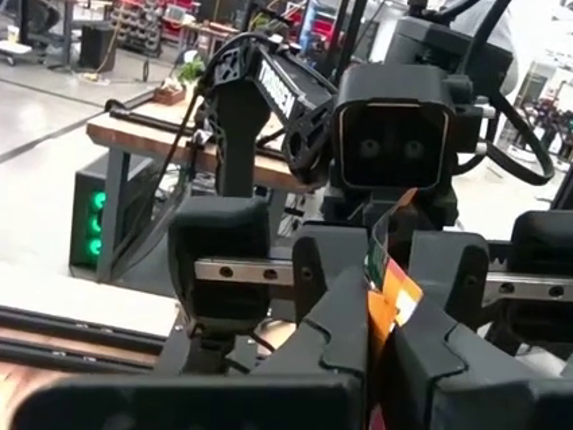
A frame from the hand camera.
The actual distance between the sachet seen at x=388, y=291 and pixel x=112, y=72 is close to 6.206 metres.
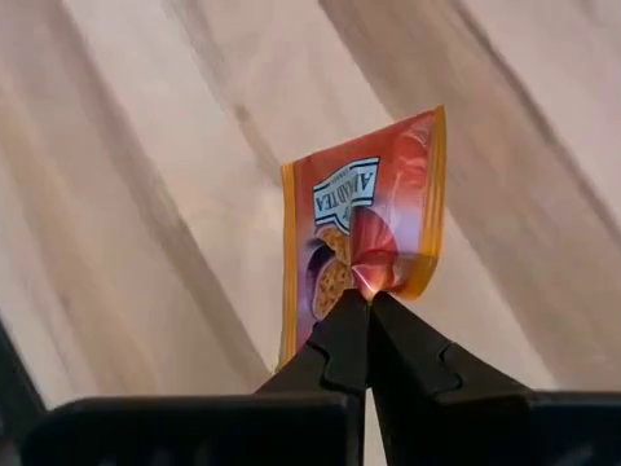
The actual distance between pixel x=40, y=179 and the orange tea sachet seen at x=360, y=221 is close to 0.149 metres.
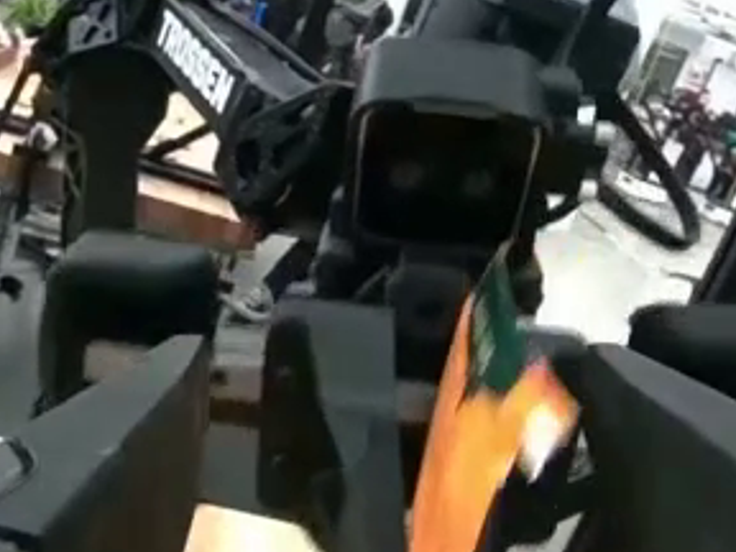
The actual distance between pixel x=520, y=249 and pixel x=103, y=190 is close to 0.361 metres.
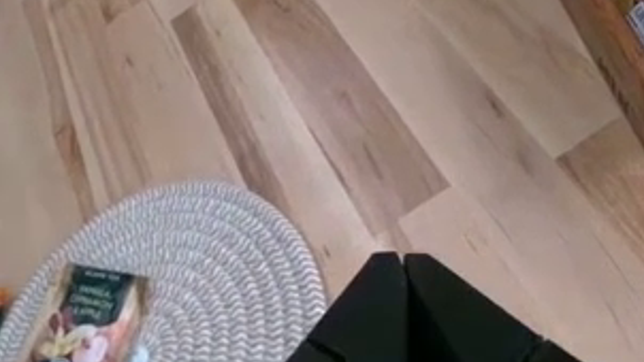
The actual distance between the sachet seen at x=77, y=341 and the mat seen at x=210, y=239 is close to 0.082 metres.
